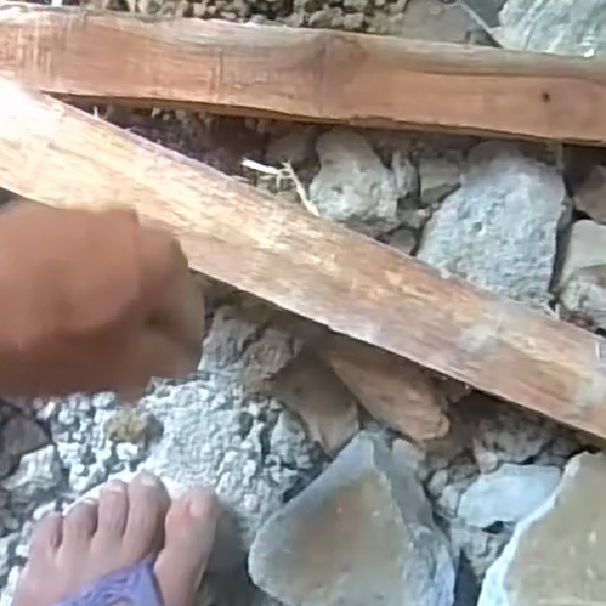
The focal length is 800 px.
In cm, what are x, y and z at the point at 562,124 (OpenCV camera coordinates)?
(16.0, -11.0, 49.0)

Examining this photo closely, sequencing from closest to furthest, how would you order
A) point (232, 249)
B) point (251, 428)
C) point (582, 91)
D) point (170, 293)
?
point (170, 293)
point (232, 249)
point (582, 91)
point (251, 428)

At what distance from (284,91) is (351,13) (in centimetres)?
10.2

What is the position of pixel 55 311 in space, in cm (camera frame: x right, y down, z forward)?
(-8.8, 0.3, 28.5)

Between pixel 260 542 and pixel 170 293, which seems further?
pixel 260 542

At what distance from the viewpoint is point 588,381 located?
1.519ft

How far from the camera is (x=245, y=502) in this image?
54.1 centimetres

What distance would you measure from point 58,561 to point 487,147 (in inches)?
14.65

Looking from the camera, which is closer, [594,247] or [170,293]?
[170,293]

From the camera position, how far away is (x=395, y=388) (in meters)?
0.529

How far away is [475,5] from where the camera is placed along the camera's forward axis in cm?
52.0

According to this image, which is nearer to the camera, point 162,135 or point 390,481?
point 390,481

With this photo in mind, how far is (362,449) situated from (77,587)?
0.185 metres

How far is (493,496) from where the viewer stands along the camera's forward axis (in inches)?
22.68

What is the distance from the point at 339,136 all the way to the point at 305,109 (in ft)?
0.167

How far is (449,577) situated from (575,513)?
0.087m

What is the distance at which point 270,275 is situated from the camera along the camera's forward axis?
42.9cm

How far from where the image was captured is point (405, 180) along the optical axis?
524 mm

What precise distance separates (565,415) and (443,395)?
0.104m

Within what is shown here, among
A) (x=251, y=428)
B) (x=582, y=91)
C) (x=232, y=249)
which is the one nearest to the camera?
(x=232, y=249)

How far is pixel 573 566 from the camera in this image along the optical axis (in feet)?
1.610

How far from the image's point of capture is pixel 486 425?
58.1cm

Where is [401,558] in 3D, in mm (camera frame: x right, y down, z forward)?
(59, 151, 502)
